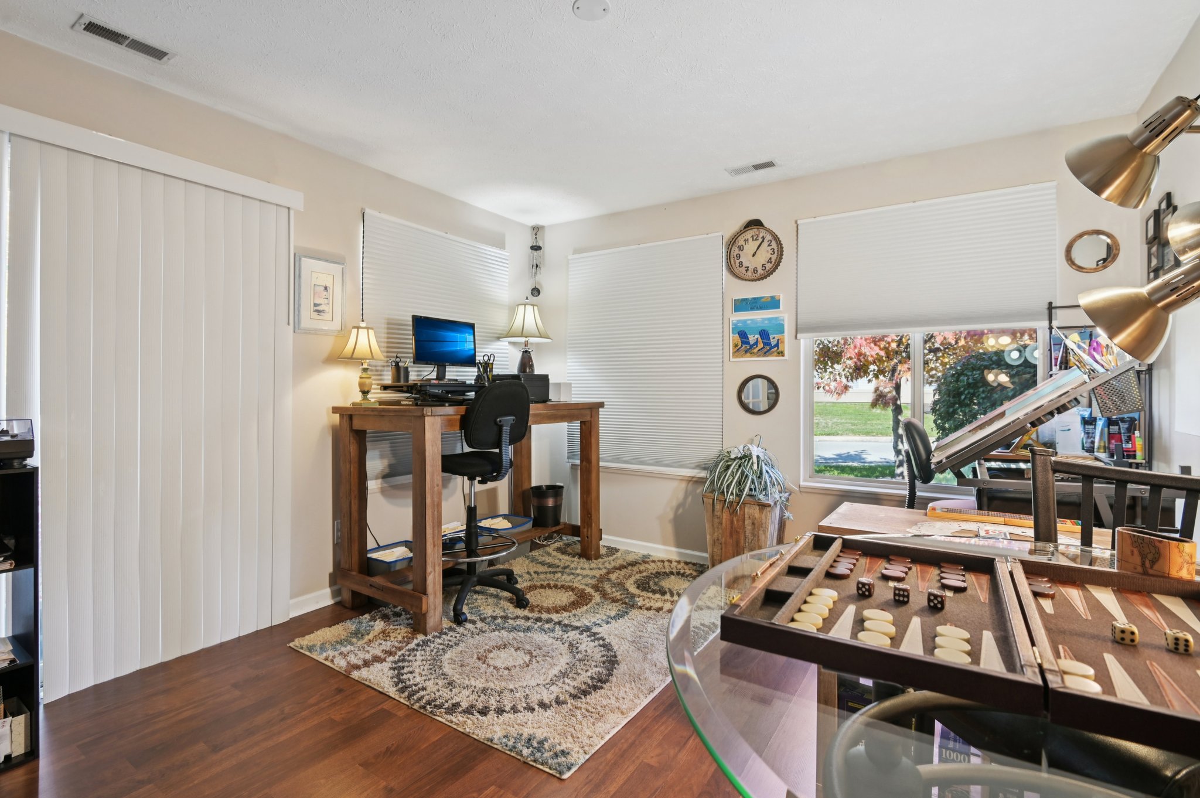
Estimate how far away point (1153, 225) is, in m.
2.202
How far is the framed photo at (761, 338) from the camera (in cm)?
333.2
